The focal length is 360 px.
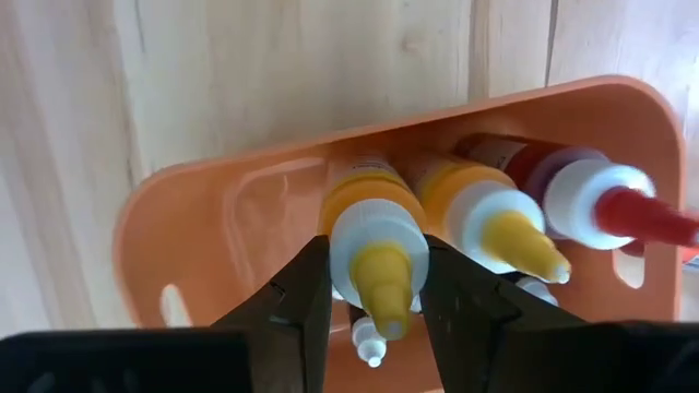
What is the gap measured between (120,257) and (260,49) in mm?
116

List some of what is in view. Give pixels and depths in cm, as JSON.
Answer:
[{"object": "orange tray", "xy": [218, 218], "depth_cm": 19.6}]

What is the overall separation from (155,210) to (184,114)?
6.6 cm

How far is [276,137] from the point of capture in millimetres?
191

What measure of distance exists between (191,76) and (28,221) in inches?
4.74

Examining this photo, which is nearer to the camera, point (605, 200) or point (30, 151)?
point (605, 200)

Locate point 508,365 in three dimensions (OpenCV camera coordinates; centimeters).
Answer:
(2.8, 3.0, 6.2)

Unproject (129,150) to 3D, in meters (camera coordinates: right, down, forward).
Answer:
(-0.116, -0.024, 0.187)

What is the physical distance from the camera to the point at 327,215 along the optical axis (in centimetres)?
11.4

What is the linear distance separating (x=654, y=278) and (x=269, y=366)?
0.555ft

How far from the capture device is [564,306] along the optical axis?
0.184m

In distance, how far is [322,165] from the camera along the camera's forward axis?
0.194 metres

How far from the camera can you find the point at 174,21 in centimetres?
17.3

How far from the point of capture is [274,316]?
6.1 cm

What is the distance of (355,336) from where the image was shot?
186mm

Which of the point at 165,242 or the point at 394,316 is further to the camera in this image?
the point at 165,242

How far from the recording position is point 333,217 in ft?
0.362

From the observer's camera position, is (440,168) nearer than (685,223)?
No
